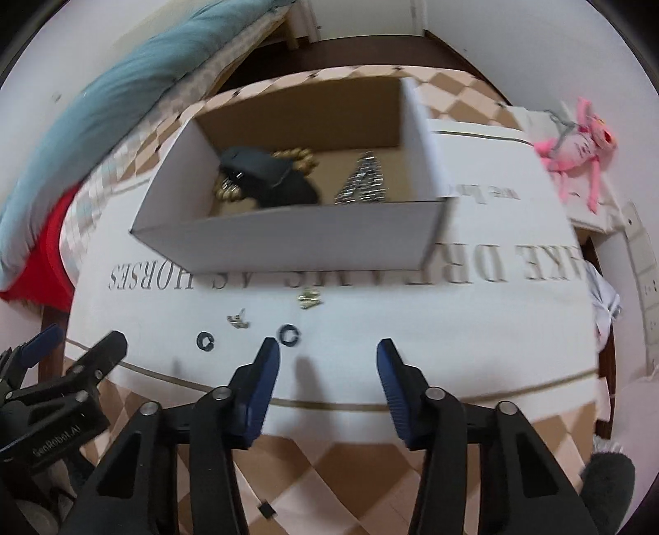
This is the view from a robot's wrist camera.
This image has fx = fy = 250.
The front-to-back separation from the spot at pixel column 401, row 434 back to the spot at pixel column 446, row 307 is seven centimetres.
The distance from the camera to the spot at pixel column 465, row 378 is thirteen centimetres.
The z-distance from the camera to the spot at pixel column 489, row 291 is fourteen centimetres.
The estimated depth of the spot at pixel column 157, row 378 from the camera is sixteen centimetres.
The range from the camera to the spot at pixel column 458, row 368 is thirteen centimetres.
The distance between the lens and the spot at pixel column 286, row 219 is eleven centimetres.
